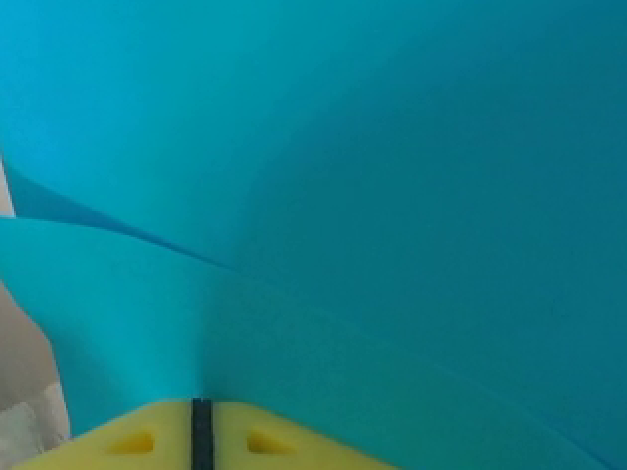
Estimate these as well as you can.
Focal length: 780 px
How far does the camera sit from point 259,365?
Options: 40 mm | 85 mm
85 mm
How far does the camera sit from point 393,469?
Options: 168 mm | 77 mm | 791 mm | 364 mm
77 mm
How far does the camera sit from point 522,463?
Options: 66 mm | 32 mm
66 mm
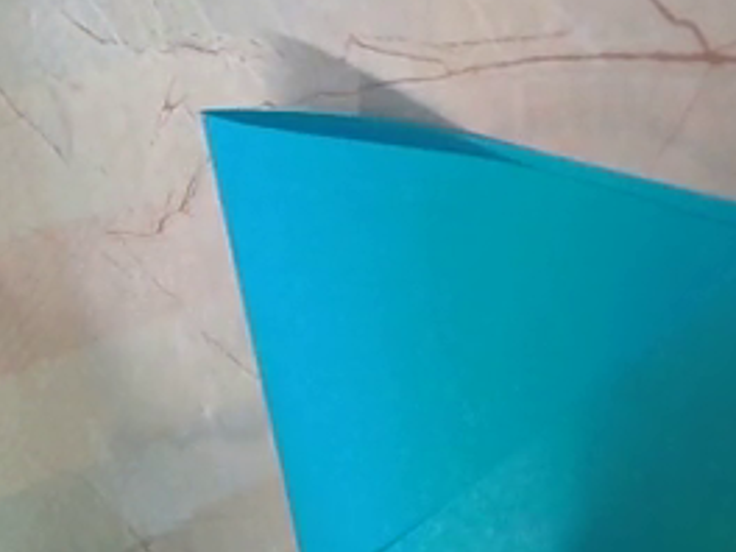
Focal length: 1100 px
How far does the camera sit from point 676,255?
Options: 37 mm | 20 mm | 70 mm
70 mm
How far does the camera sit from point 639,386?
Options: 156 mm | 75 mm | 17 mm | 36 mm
75 mm
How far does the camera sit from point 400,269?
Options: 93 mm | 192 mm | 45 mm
93 mm
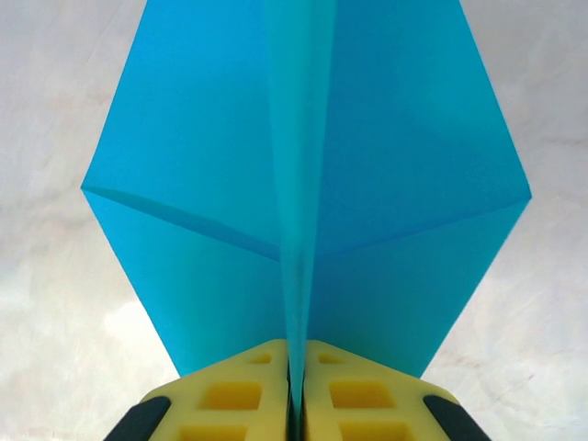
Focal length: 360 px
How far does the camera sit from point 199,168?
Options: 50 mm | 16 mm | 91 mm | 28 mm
91 mm
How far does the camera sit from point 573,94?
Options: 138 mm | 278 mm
138 mm
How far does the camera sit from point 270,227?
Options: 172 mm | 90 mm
90 mm
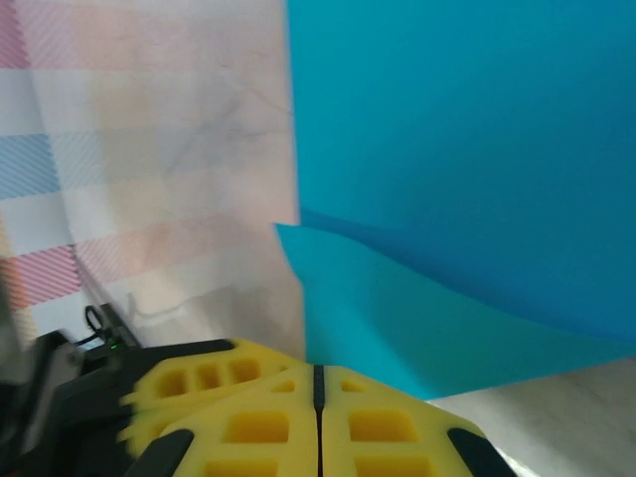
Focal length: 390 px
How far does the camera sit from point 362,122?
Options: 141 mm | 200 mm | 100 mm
100 mm
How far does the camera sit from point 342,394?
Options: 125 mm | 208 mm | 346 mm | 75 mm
75 mm
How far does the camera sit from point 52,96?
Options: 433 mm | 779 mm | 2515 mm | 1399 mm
433 mm
